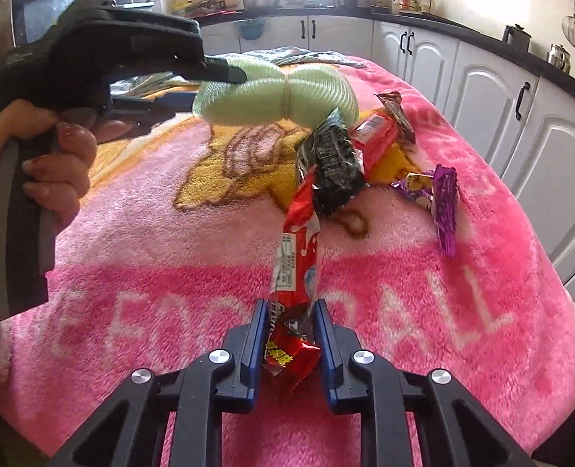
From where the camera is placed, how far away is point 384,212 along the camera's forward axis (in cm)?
16.5

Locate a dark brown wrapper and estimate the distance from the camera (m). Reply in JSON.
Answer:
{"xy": [396, 112], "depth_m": 0.234}

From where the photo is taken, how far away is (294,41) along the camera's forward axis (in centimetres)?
124.8

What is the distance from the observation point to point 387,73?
413 millimetres

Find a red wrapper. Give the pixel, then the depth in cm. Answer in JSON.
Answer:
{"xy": [295, 254], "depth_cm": 11.0}

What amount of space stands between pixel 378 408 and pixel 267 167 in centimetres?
18.4

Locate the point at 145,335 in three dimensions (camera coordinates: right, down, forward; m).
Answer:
(-0.076, 0.053, 0.114)

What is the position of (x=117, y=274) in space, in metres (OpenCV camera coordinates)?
(-0.111, 0.026, 0.140)

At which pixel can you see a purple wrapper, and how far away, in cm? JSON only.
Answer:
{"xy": [440, 204], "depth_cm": 13.6}

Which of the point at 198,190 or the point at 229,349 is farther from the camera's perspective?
the point at 198,190

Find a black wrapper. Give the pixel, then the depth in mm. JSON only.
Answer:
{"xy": [333, 166], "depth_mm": 150}

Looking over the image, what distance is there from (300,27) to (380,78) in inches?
49.69

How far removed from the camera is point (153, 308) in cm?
12.5

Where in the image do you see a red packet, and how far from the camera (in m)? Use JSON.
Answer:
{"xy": [375, 137], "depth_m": 0.186}

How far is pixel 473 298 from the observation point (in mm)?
118

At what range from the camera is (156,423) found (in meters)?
0.053

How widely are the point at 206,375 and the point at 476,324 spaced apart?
13.5 centimetres

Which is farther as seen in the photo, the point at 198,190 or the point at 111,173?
the point at 111,173

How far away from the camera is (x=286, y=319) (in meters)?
0.105

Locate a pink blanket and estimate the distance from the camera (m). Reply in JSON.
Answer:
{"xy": [167, 263], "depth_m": 0.145}

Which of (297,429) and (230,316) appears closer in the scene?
(297,429)

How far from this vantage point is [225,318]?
0.122m

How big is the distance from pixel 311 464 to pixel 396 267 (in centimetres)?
11.2
